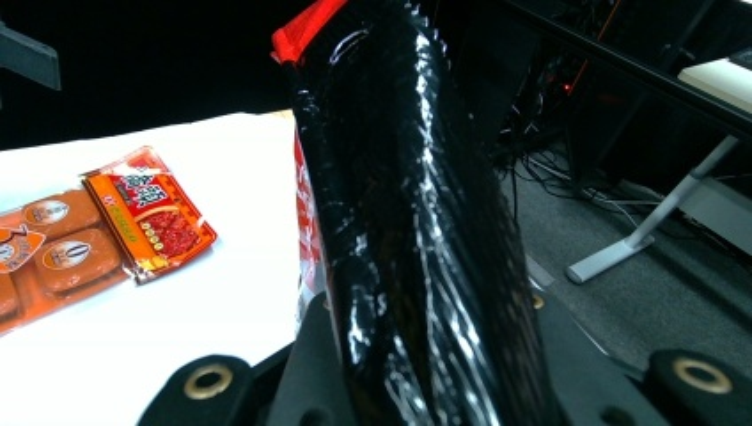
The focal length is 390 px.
Tell me if the smaller red packet seen at (164, 231) would slide into a 2 inches opening without touching the sides. (yes/no) Answer: No.
What's the camera's distance to the smaller red packet seen at (164, 231)? Answer: It's about 16.4 inches away.
